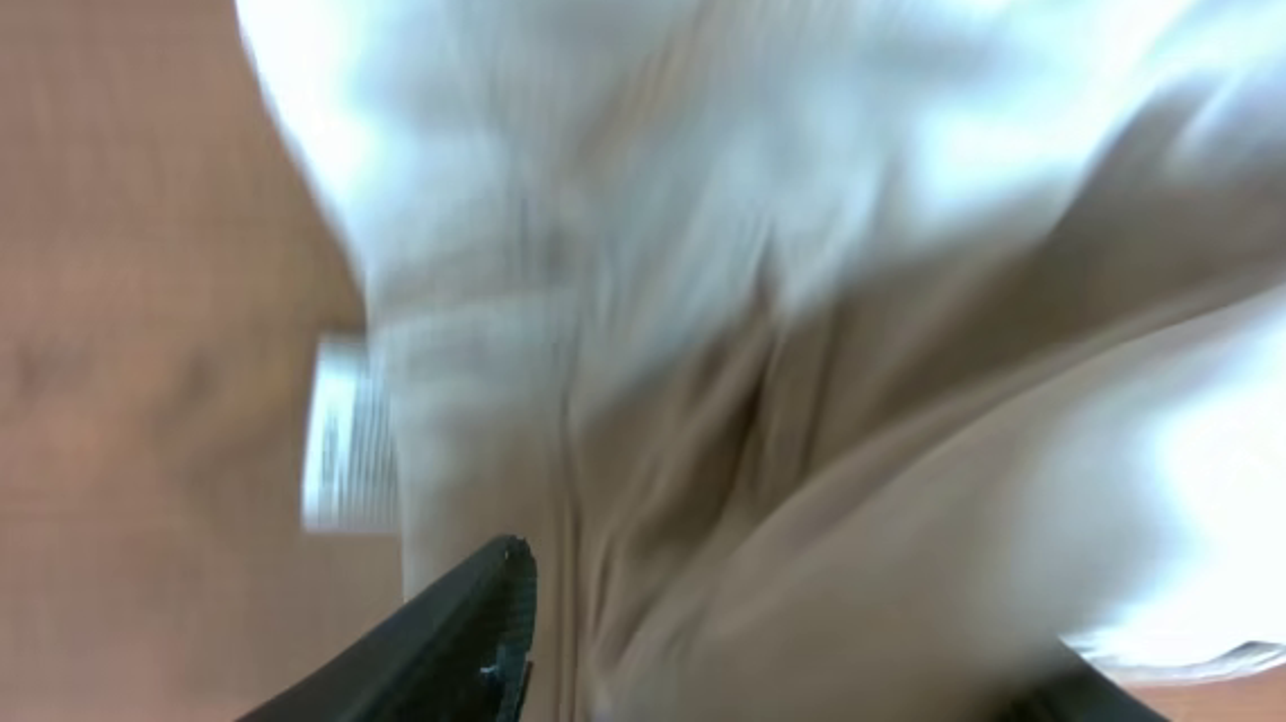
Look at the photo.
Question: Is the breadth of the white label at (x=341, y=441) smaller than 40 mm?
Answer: Yes.

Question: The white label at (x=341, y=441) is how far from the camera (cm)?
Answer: 18.4 cm.

